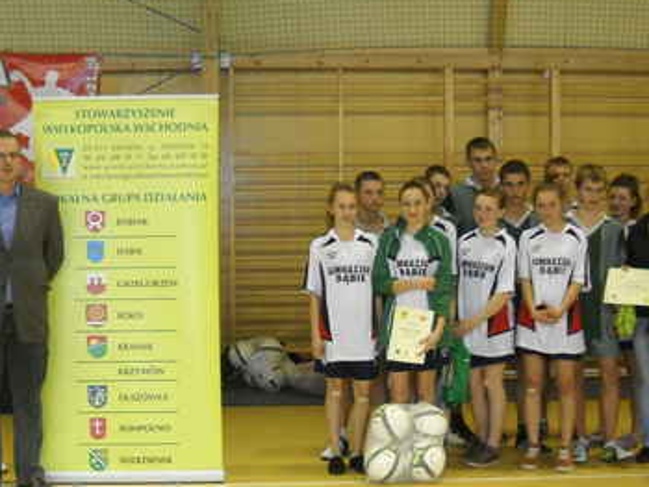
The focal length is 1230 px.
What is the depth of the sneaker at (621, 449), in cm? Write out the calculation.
Edges: (602, 451), (637, 451)
Physical size parallel to the image plane ≈ 19.7 cm
Apparent size = 637 - 602 = 35 px
Depth = focal length * physical size / apparent size = 1230 * 19.7 / 35 = 692.3 cm
